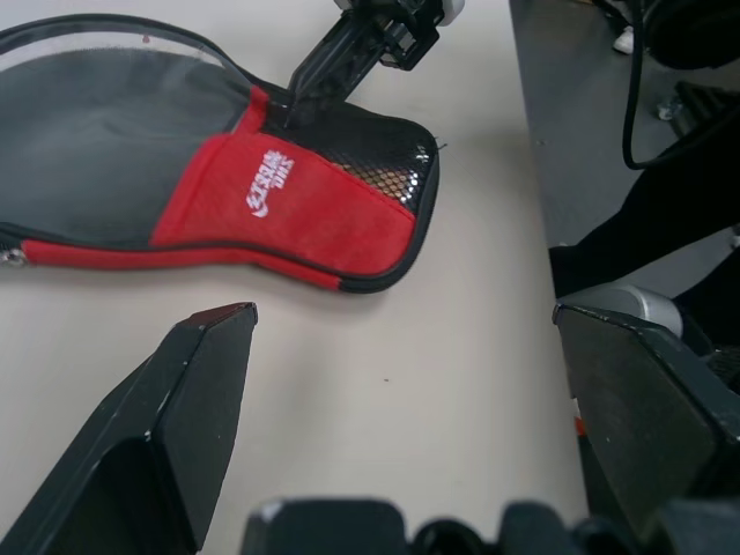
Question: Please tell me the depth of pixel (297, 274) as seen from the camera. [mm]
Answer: Close to 213 millimetres.

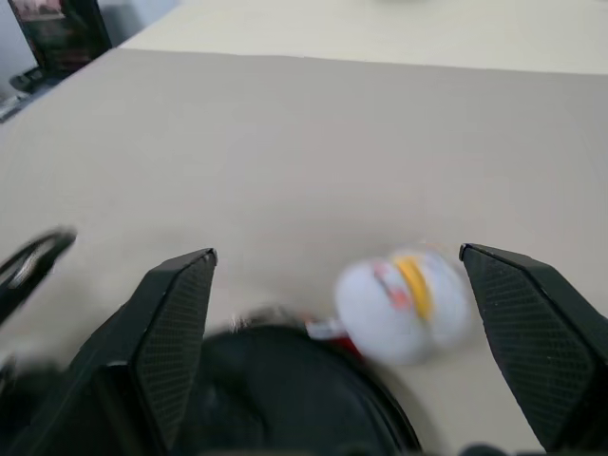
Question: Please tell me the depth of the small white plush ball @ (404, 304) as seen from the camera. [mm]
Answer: Close to 186 millimetres.

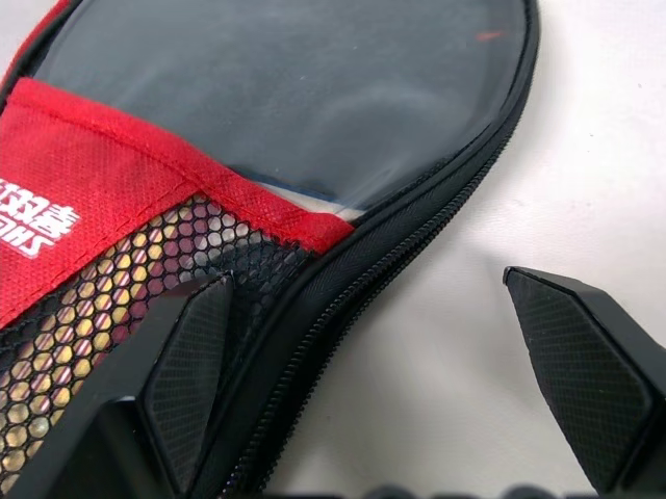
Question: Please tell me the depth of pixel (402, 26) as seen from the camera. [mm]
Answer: Close to 136 millimetres.

